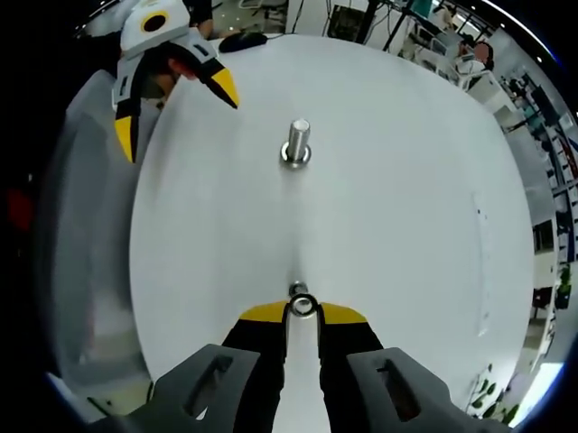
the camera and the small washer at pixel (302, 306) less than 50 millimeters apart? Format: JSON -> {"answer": false}
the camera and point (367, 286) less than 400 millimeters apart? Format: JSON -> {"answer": true}
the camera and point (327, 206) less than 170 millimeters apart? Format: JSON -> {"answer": false}
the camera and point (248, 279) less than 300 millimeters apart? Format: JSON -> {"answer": true}
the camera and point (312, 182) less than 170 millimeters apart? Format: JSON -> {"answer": false}
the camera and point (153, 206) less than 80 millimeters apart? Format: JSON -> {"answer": false}
